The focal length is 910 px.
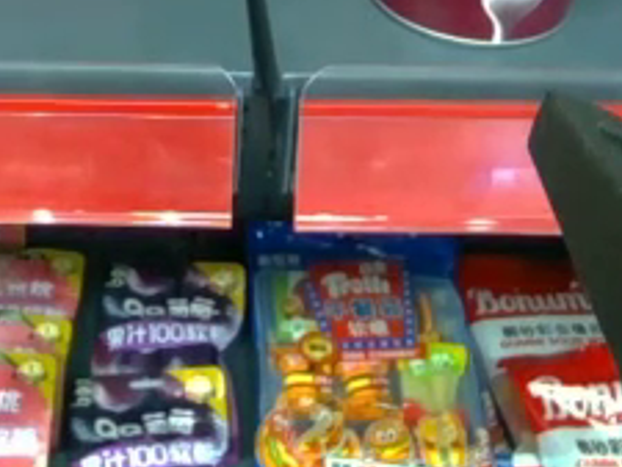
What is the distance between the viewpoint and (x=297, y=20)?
284 mm

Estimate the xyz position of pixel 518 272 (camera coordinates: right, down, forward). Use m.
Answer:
(0.150, 0.027, 0.736)

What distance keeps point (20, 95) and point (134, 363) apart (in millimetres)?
447

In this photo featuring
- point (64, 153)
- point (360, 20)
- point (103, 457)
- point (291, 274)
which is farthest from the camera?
point (291, 274)

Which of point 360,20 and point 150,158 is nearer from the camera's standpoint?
point 150,158

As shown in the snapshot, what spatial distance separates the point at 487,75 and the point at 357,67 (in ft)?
0.116

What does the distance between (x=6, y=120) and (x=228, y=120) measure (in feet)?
0.188

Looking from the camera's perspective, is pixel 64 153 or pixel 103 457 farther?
pixel 103 457

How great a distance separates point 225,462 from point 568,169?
0.522 meters

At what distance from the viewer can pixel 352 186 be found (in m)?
0.266

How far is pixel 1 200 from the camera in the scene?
9.22 inches

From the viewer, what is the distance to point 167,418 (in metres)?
0.625

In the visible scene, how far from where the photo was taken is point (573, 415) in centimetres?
66.9

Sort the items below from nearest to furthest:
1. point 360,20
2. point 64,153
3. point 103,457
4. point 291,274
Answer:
1. point 64,153
2. point 360,20
3. point 103,457
4. point 291,274

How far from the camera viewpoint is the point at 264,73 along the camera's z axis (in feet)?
0.902

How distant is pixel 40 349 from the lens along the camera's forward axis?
2.045 ft

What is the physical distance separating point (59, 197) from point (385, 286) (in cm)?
49.4

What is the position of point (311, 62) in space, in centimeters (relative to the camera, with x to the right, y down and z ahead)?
(-0.1, -5.1, 26.8)

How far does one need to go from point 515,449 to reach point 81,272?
330 millimetres

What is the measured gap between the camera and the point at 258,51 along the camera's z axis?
0.927ft

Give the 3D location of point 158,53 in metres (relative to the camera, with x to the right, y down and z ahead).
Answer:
(-0.043, -0.051, 0.250)

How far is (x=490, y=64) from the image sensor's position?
28.8 centimetres

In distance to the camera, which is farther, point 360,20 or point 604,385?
point 604,385
